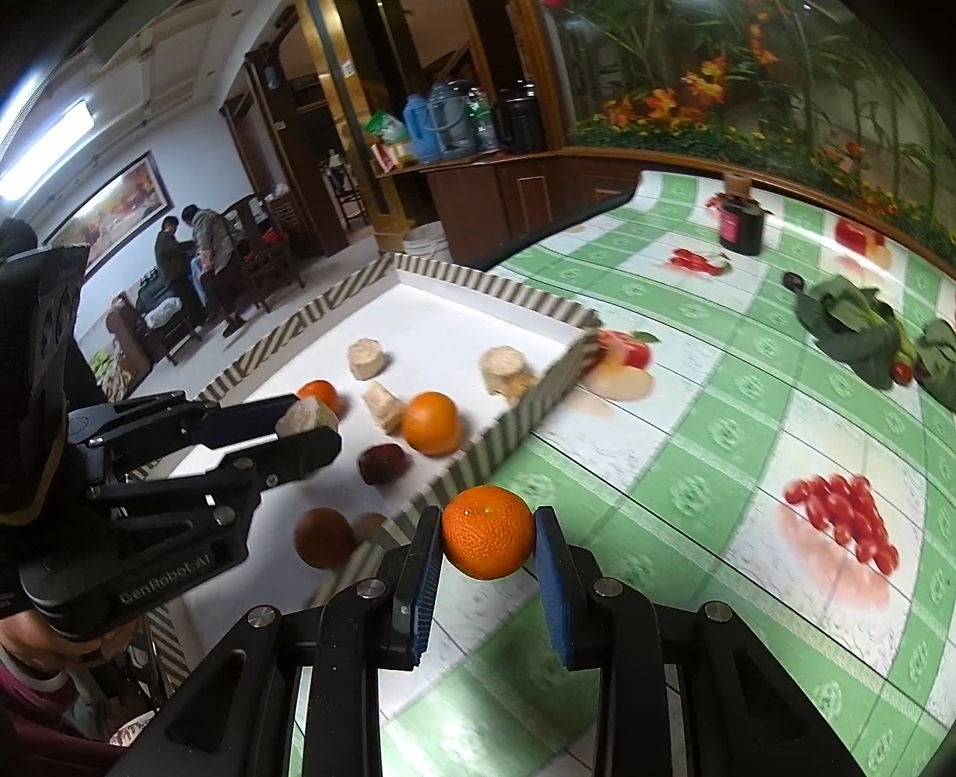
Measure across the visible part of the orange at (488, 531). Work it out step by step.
True span: about 3.1 cm
Edge pixels: (485, 484), (492, 580)
Span in the image = sqrt((492 - 485)^2 + (580 - 484)^2) = 96 px
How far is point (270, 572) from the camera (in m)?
0.175
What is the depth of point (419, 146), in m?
1.281
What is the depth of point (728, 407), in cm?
18.8
